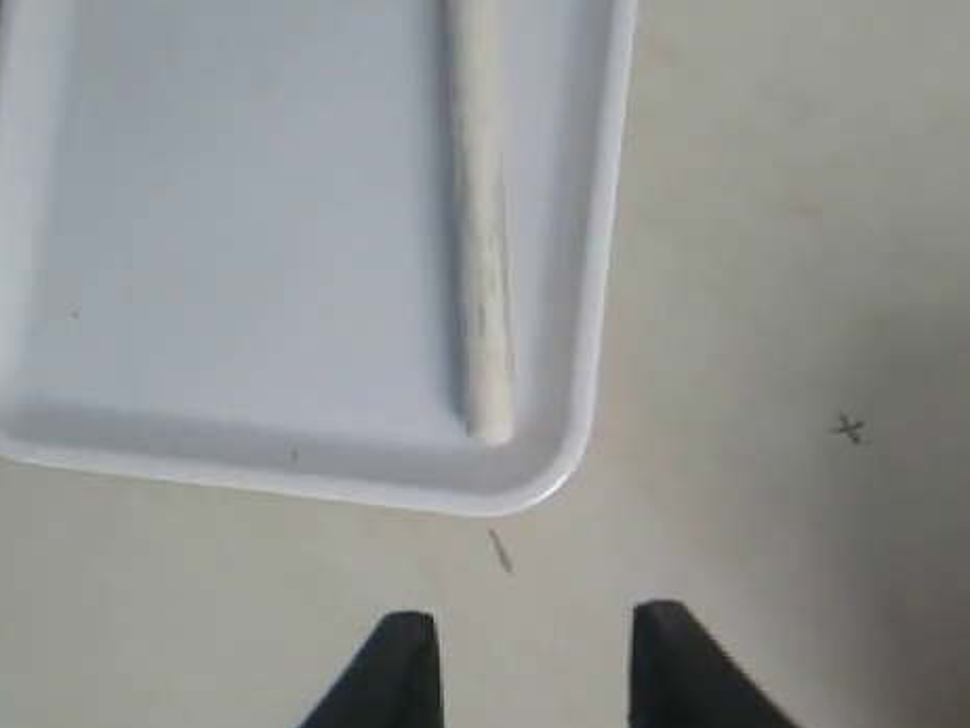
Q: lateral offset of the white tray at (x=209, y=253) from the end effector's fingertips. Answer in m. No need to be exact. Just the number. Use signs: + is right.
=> -0.10
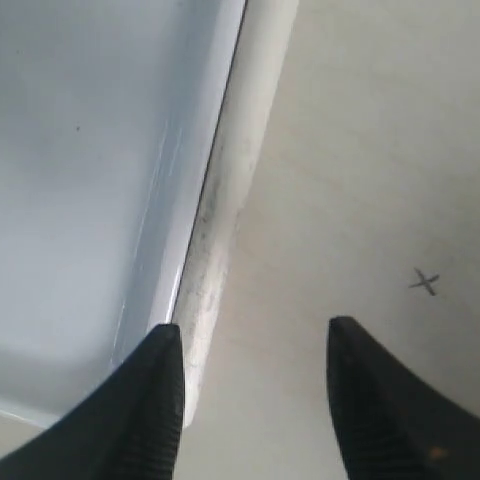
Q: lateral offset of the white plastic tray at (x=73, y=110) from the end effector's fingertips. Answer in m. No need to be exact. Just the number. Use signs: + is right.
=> -0.06
